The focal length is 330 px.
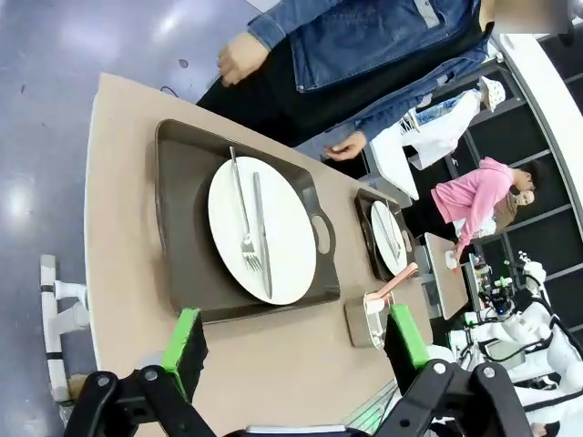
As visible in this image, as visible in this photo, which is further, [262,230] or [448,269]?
[448,269]

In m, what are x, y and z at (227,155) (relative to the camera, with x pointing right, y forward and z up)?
(-0.109, 0.548, 0.116)

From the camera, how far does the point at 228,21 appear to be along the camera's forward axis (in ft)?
7.784

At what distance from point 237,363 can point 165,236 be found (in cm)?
19.9

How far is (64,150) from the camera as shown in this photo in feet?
3.590

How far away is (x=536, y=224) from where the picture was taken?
391.4 cm

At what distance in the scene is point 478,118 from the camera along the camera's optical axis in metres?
4.491

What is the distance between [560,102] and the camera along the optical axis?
3437 mm

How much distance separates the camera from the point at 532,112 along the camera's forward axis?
153.57 inches

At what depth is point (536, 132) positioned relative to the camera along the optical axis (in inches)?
152.57

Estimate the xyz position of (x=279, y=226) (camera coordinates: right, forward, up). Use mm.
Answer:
(-22, 605, -5)

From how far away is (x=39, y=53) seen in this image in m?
1.024

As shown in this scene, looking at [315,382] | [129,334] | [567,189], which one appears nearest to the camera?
[129,334]

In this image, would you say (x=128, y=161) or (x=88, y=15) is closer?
(x=128, y=161)

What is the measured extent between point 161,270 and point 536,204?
16.903 feet

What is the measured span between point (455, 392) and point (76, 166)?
1410mm

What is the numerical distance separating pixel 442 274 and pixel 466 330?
0.439 m

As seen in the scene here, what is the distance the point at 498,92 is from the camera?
2260 millimetres

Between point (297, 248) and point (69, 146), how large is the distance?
111.0 cm

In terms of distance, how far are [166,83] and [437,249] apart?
213.1 centimetres

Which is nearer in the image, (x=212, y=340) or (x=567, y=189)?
(x=212, y=340)

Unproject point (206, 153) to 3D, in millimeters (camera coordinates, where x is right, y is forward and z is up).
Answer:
(-137, 514, 113)

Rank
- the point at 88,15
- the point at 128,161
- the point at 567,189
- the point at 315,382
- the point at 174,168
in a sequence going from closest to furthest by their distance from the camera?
the point at 128,161 < the point at 174,168 < the point at 315,382 < the point at 88,15 < the point at 567,189
